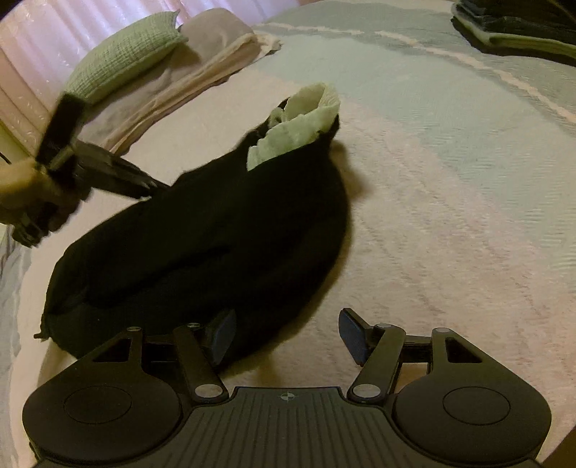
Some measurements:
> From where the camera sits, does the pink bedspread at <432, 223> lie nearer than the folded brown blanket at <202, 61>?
yes
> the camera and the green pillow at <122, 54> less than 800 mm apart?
yes
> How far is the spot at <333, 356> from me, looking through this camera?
15.7 cm, roughly.
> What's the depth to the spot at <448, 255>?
16.8 cm from the camera.
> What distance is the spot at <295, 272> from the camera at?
17.6 cm, roughly.
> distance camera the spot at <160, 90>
About 49.0 cm from the camera.
